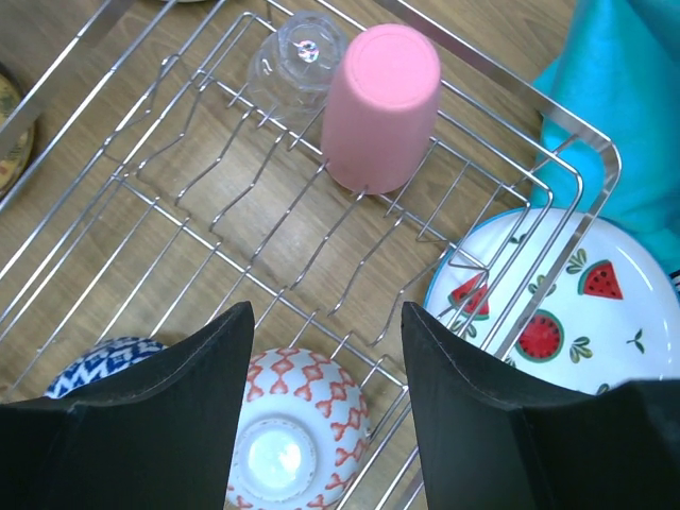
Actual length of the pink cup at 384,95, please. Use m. 0.110 m
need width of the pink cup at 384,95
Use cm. 6.5 cm
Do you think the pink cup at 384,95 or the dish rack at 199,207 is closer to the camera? the pink cup
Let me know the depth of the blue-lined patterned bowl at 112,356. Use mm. 277 mm
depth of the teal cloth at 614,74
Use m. 0.250 m
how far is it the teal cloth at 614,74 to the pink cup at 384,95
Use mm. 148 mm
